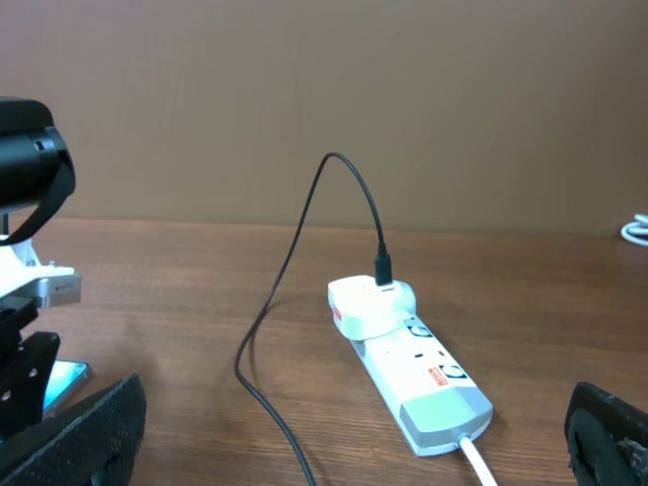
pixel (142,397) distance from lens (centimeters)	9.9
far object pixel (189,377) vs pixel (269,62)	pixel (269,62)
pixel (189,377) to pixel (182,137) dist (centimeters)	37.9
